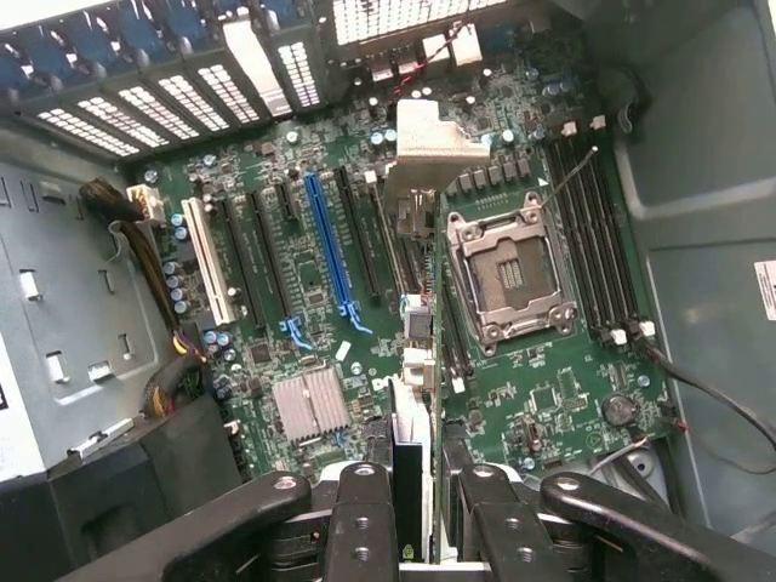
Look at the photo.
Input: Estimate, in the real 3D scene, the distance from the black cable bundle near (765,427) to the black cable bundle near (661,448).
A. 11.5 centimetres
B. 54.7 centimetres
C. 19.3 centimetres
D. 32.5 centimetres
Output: A. 11.5 centimetres
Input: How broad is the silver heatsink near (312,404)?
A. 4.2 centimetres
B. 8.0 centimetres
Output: A. 4.2 centimetres
